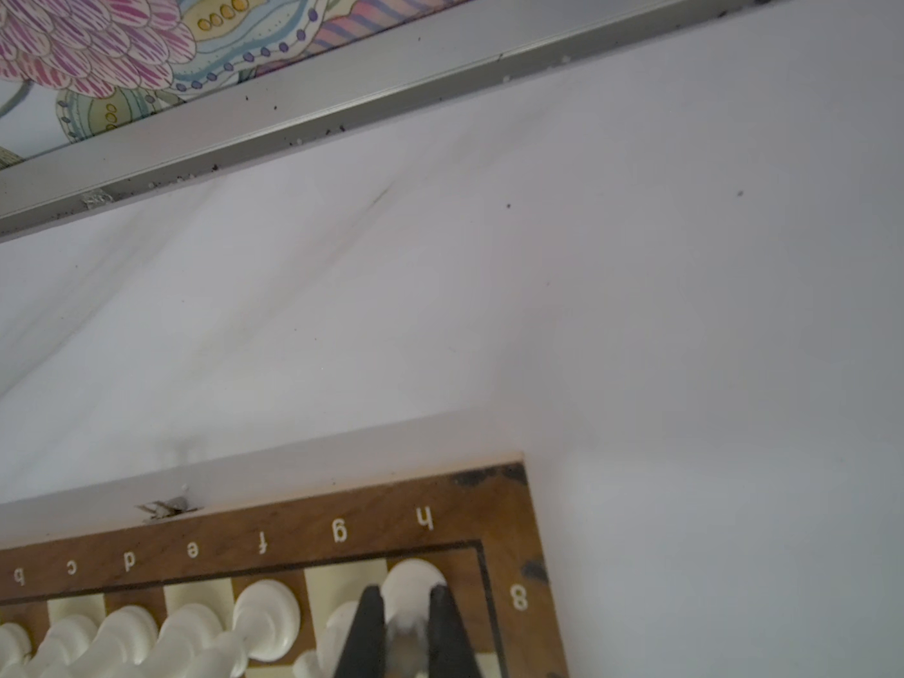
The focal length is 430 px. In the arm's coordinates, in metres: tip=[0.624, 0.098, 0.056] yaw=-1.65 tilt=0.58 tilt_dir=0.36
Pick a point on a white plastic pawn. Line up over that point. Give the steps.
White plastic pawn: pixel (261, 638)
Going straight down, the gripper lands at: (414, 579)
Gap right in the picture ≈ -0.041 m
Gap up in the picture ≈ -0.017 m
Picture right, in the arm's axes = (cos(yaw), sin(yaw)) = (cos(-1.65), sin(-1.65)) = (-0.079, -0.997)
Picture up, in the arm's axes = (-sin(yaw), cos(yaw)) = (0.997, -0.079)
Move = gap right × picture right + gap up × picture up = -0.041 × (-0.079, -0.997) + (-0.017) × (0.997, -0.079) = (-0.014, 0.042) m
Goal = tip + move = (0.624, 0.098) + (-0.014, 0.042) = (0.610, 0.140) m
Distance to move = √((-0.014)² + 0.042²) = 0.044 m
Already lined up (within 0.02 m)? 0.044 ≥ 0.02, so no
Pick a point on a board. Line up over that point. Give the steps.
Board: pixel (326, 544)
Going straight down, the gripper lands at: (414, 579)
Gap right in the picture ≈ -0.027 m
Gap up in the picture ≈ 0.004 m
Picture right, in the arm's axes = (cos(yaw), sin(yaw)) = (cos(-1.65), sin(-1.65)) = (-0.079, -0.997)
Picture up, in the arm's axes = (-sin(yaw), cos(yaw)) = (0.997, -0.079)
Move = gap right × picture right + gap up × picture up = -0.027 × (-0.079, -0.997) + 0.004 × (0.997, -0.079) = (0.006, 0.027) m
Goal = tip + move = (0.624, 0.098) + (0.006, 0.027) = (0.630, 0.125) m
Distance to move = √(0.006² + 0.027²) = 0.028 m
Already lined up (within 0.02 m)? 0.028 ≥ 0.02, so no
